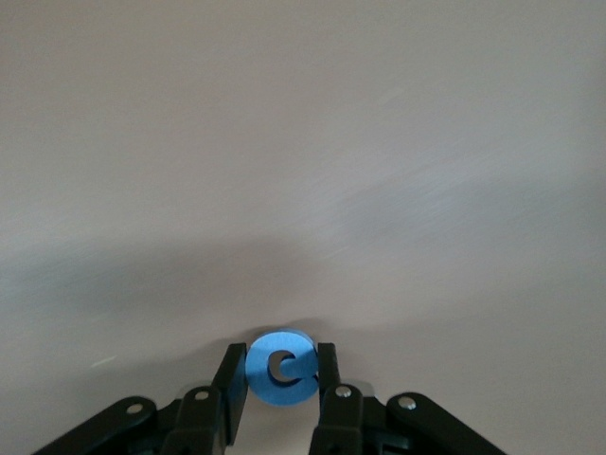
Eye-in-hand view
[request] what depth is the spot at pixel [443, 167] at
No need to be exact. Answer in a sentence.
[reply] The z-distance from the camera to the spot at pixel [443, 167] is 0.18 m.
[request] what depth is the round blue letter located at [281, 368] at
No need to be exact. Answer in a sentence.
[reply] The round blue letter located at [281, 368] has a depth from the camera of 0.16 m.
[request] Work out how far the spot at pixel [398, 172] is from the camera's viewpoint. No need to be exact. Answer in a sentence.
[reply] The z-distance from the camera to the spot at pixel [398, 172] is 0.18 m.
